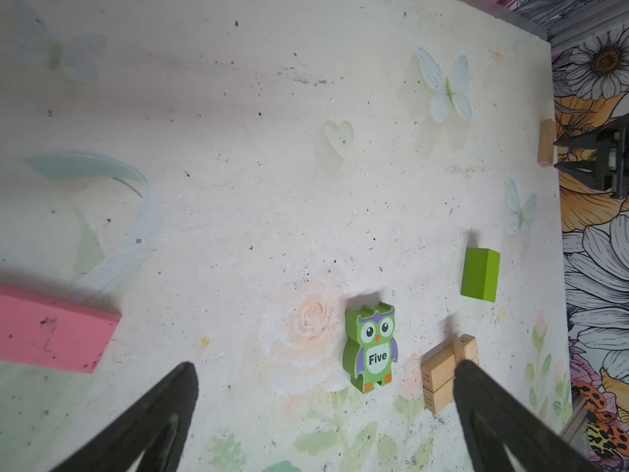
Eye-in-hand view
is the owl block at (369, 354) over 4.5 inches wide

No

